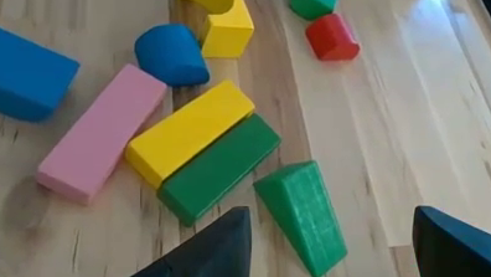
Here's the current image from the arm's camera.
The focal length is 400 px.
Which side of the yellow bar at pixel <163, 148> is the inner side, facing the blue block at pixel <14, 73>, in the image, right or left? Left
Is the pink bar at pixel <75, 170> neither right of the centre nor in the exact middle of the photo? Yes
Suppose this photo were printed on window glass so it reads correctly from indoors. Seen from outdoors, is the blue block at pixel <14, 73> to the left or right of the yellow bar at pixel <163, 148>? Right
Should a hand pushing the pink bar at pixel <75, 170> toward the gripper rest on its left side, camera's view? Yes
